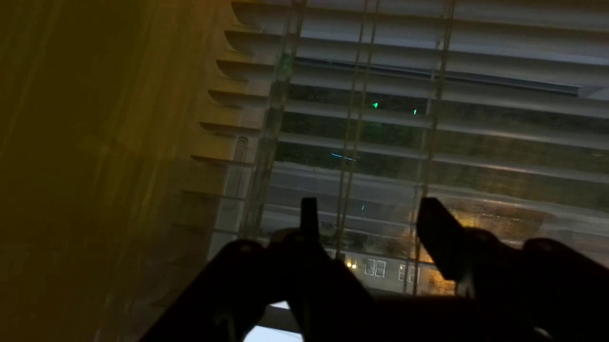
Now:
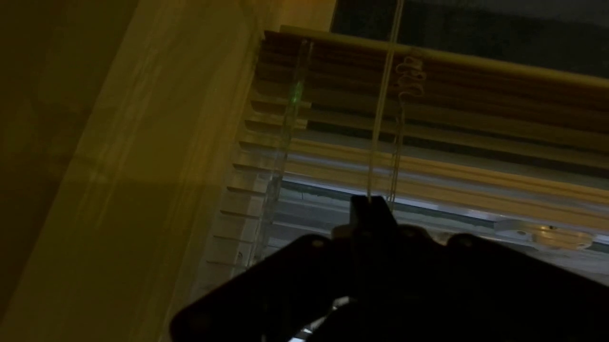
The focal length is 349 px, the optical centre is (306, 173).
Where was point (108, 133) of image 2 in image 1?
out of view
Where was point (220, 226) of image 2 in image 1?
[216, 74]
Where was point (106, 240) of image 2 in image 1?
[53, 74]
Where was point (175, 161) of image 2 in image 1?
out of view
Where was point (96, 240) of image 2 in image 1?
[38, 74]
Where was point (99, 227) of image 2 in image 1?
[41, 57]
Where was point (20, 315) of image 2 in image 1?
out of view
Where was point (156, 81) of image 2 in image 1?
out of view
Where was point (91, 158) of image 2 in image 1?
out of view
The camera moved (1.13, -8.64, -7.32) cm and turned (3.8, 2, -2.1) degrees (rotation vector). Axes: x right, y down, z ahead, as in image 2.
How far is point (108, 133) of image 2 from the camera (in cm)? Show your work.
Match in image 1: out of view, so can't triangulate
Depth ≈ 25.4 cm
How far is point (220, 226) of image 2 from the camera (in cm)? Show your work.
Match in image 1: (216, 74)
Lens distortion: small
Corrected for the turn = (216, 74) rotated by (-3.8, -2, 2.1) degrees = (208, 94)
Parallax in y = 94 - 226 = -132 px
Pixels from centre = 94 - 173 = -79 px
Depth = (focal length × move down - pixels from centre × move ahead) / parallax = (349 × (-8.64) - (-79) × (-7.32)) / (-132) = (-3015.36 - 578.28) / (-132) = -3593.64 / (-132) = 27.2 cm
